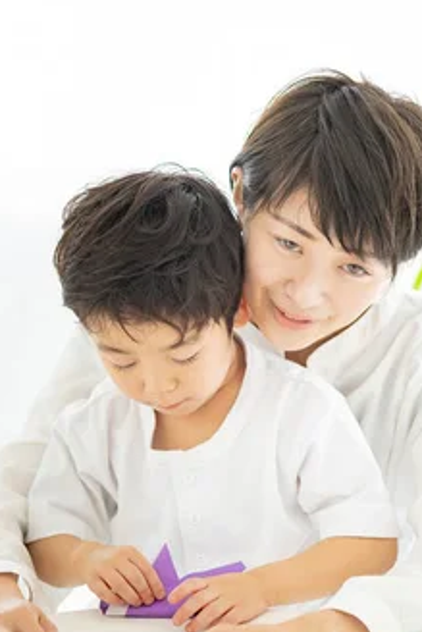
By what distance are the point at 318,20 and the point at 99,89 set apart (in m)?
0.72

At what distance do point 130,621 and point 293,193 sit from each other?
1.66 ft

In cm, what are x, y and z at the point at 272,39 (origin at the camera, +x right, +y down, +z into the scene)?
(19, -86, 440)

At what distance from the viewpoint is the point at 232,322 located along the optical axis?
1.56 meters

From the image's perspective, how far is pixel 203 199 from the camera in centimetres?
154

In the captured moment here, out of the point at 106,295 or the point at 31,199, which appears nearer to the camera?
the point at 106,295

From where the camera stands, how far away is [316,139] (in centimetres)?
160

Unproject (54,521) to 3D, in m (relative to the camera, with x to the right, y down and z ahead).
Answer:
(-0.18, 0.24, 1.59)

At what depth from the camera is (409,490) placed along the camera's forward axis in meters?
1.77

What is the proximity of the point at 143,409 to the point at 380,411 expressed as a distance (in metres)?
0.32

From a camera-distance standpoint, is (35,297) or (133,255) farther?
(35,297)

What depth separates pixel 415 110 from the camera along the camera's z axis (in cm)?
166

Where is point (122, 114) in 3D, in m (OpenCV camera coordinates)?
(-0.28, -0.64, 4.50)

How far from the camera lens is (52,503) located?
1.61 meters

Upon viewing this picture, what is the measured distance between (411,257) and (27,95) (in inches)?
117

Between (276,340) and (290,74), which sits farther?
(290,74)

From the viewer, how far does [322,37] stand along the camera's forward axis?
172 inches

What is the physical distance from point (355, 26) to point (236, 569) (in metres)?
3.17

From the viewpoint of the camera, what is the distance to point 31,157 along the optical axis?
448 centimetres

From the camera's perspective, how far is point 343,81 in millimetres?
1692

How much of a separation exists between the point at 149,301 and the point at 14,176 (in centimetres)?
316
